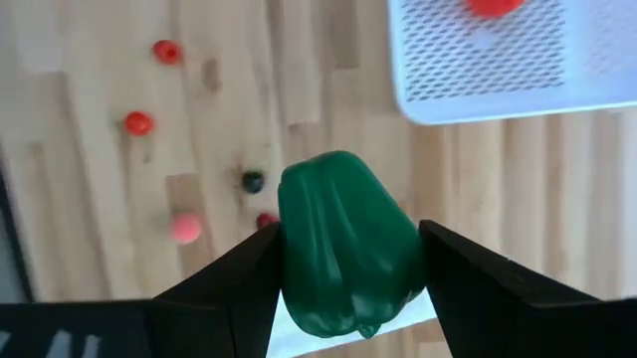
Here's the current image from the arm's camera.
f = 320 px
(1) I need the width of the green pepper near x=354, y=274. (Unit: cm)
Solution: 4.1 centimetres.
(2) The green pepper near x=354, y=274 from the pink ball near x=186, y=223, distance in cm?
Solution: 29.7 centimetres.
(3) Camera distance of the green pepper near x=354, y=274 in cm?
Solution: 8.7 centimetres.
